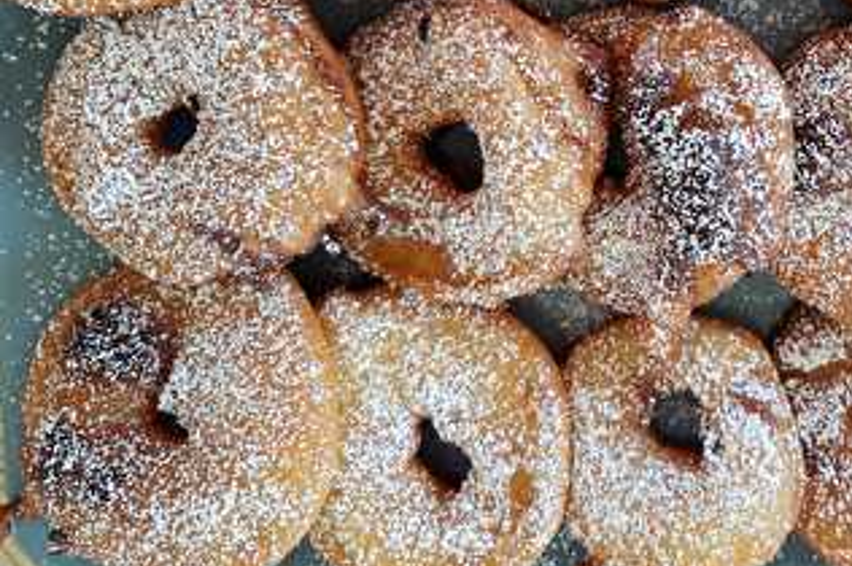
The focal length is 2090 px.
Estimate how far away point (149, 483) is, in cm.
53.1
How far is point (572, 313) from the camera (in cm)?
55.0
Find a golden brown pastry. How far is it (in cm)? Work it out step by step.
Pixel: (680, 163)
Edges: (675, 346), (688, 6)
Span in pixels = sqrt((688 - 675)**2 + (346 - 6)**2) = 340 px
Physical span ~ 8.3 cm
Distance = focal length * physical span / span in pixels = 2090 * 8.3 / 340 = 51.0 cm
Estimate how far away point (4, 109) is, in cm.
54.8
